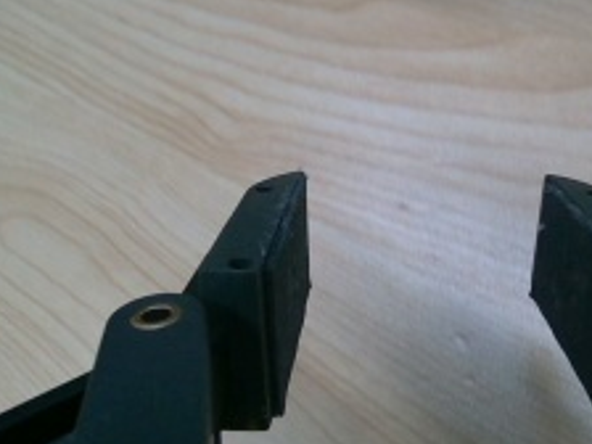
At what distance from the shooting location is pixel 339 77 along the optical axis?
176 millimetres

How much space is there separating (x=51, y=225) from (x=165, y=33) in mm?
82

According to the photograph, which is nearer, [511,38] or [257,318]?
[257,318]

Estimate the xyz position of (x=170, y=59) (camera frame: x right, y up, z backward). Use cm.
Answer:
(-4.3, 5.7, -20.5)

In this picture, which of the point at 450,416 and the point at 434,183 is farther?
the point at 434,183

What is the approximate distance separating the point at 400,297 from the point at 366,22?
0.327ft

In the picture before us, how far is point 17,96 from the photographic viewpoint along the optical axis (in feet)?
0.717

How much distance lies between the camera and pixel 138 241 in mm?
164

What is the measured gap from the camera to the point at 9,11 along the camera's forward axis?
0.254 meters

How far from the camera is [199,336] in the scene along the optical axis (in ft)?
0.218

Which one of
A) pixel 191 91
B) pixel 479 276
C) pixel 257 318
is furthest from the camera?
pixel 191 91

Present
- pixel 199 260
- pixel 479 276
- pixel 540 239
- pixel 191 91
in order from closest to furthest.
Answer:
pixel 540 239 < pixel 479 276 < pixel 199 260 < pixel 191 91

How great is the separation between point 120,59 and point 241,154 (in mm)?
74

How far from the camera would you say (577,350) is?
0.082 m

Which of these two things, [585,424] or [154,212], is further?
[154,212]

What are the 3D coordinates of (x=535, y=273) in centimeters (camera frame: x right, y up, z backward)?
(4.8, -1.0, -11.1)

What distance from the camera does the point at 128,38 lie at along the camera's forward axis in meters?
0.219

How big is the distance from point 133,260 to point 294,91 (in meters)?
0.068

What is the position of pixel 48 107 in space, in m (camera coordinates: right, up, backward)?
(-0.084, 0.040, -0.209)

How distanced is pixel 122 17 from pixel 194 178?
9.5 centimetres

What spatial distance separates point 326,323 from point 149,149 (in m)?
0.085

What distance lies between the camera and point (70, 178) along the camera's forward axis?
7.32 inches

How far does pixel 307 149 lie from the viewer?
0.164 m
